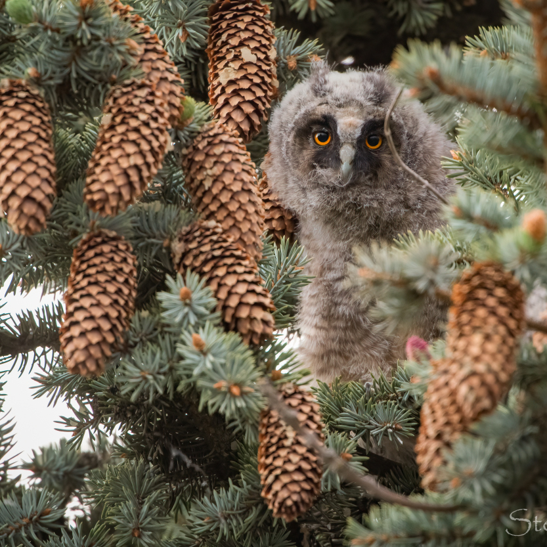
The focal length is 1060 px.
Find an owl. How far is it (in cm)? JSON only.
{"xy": [352, 205], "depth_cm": 62.5}
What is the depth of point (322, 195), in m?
0.626
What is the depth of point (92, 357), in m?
0.353
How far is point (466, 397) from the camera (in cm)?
29.7
